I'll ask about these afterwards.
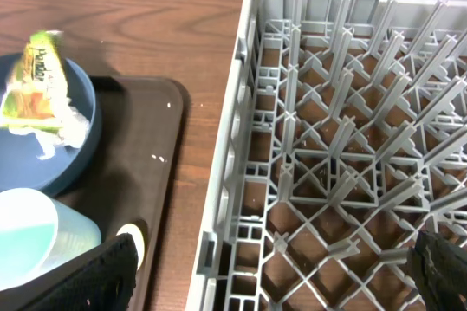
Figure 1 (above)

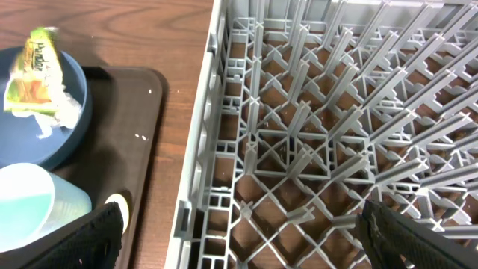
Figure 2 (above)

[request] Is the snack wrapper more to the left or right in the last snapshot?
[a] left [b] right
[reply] [a] left
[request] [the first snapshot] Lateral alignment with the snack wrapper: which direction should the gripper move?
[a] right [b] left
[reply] [b] left
